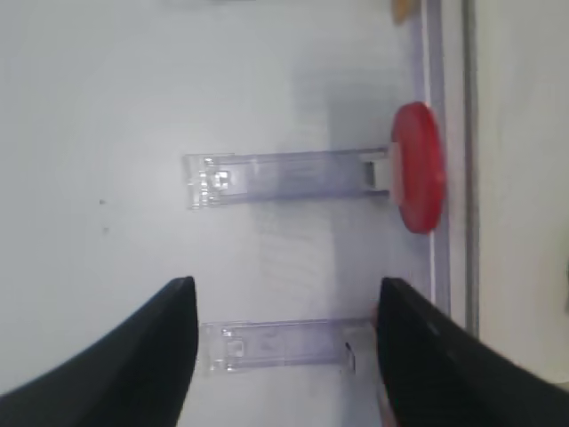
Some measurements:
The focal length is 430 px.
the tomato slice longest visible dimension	8 cm
